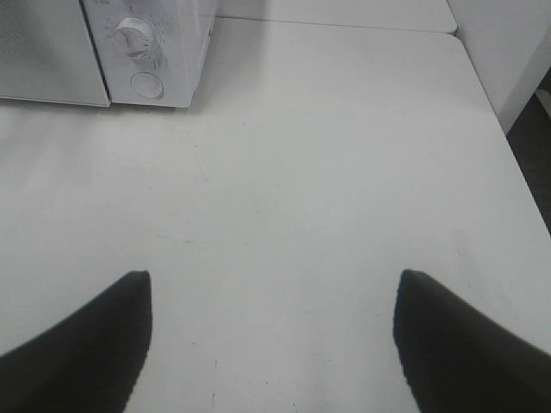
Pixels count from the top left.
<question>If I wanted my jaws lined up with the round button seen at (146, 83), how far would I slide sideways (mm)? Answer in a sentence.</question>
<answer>Measured sideways from the fingers, the position of the round button seen at (146, 83) is 137 millimetres left.</answer>
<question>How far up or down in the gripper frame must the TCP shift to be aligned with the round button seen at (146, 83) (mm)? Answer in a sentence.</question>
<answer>The gripper's vertical error to the round button seen at (146, 83), expressed in its own frame, is 10 millimetres up.</answer>
